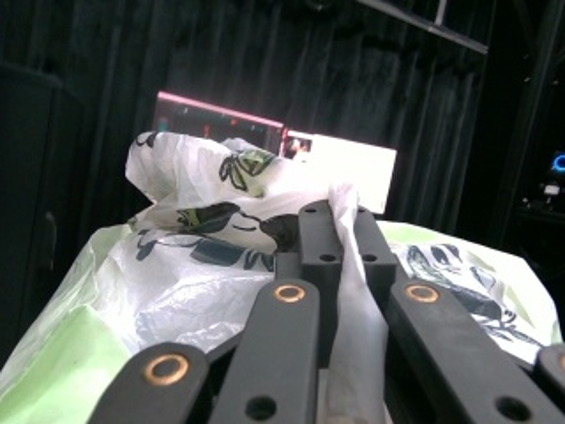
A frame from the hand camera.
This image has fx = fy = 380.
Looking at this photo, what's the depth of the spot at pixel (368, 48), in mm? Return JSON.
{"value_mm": 2250}

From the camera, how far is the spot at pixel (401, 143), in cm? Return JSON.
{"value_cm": 237}

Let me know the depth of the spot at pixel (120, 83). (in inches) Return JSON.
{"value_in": 74}

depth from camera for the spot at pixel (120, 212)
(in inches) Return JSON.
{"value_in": 77}

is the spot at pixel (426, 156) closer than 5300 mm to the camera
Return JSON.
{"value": true}

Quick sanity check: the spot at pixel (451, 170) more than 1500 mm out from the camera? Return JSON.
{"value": true}

